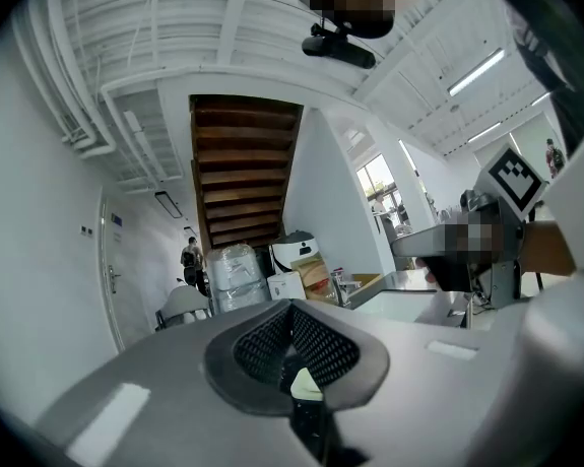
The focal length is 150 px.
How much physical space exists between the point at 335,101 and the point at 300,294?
2168 mm

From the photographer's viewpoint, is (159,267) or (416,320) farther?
(159,267)

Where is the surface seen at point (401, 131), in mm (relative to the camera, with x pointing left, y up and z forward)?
(-2132, 1946, 2230)

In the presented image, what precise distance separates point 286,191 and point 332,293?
1.656 m

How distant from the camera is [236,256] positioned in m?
1.554

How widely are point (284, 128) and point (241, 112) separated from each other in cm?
63.3

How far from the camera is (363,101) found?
1.569m

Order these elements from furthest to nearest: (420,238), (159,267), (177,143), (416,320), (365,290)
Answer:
(159,267), (177,143), (365,290), (416,320), (420,238)

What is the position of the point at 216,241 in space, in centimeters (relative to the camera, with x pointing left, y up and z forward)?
(128.2, -14.0, 247.0)

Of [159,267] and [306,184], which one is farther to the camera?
[159,267]

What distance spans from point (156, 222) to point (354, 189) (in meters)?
3.909

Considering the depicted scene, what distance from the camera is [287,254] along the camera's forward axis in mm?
1741

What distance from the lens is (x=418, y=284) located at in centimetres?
62.7

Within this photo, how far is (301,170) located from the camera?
1997 millimetres

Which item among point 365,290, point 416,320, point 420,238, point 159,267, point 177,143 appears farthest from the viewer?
point 159,267

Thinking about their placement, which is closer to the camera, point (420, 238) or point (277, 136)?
point (420, 238)

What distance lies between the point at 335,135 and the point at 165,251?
13.366 feet

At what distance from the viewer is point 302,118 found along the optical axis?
1.665m

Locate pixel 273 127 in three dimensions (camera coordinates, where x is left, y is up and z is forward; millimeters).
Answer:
(233, 1348, 1690)

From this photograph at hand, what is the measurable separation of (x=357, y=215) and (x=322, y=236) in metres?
0.582

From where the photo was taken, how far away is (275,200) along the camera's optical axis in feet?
8.419

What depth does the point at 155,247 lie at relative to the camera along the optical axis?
2577 millimetres

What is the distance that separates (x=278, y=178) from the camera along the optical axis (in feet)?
7.017
